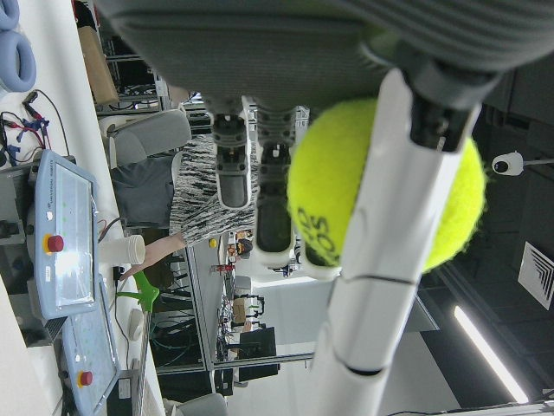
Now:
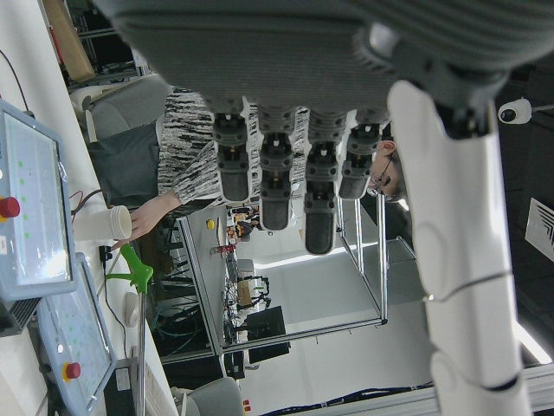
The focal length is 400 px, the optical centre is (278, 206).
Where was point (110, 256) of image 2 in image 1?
[122, 277]
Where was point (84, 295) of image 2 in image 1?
[99, 312]
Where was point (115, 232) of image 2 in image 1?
[130, 258]
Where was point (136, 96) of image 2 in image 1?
[156, 127]
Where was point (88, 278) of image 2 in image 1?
[104, 297]
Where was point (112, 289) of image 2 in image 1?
[121, 305]
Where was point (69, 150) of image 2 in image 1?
[98, 184]
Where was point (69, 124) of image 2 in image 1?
[98, 158]
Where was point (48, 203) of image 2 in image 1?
[81, 236]
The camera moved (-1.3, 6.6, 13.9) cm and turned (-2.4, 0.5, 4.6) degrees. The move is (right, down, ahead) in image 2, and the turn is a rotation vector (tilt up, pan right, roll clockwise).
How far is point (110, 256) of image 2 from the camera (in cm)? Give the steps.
Same point in image 1: (122, 277)
Lens distortion: small
With the camera's turn undone = (122, 277) rotated by (2.4, -0.5, -4.6) degrees = (125, 272)
Disparity in y = 272 - 256 = 16 px
Pixels from centre = 272 - 206 = 66 px
Depth = (focal length × move down - pixels from centre × move ahead) / disparity = (400 × 6.6 - 66 × 13.9) / 16 = (2640 - 917.4) / 16 = 1722.6 / 16 = 107.7 cm
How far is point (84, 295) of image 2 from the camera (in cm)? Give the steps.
Same point in image 1: (99, 312)
Lens distortion: small
With the camera's turn undone = (99, 312) rotated by (2.4, -0.5, -4.6) degrees = (105, 309)
Disparity in x = 105 - 84 = 21 px
Pixels from centre = 105 - 278 = -173 px
Depth = (focal length × move right - pixels from centre × move ahead) / disparity = (400 × (-1.3) - (-173) × 13.9) / 21 = (-520 - (-2404.7)) / 21 = 1884.7 / 21 = 89.7 cm
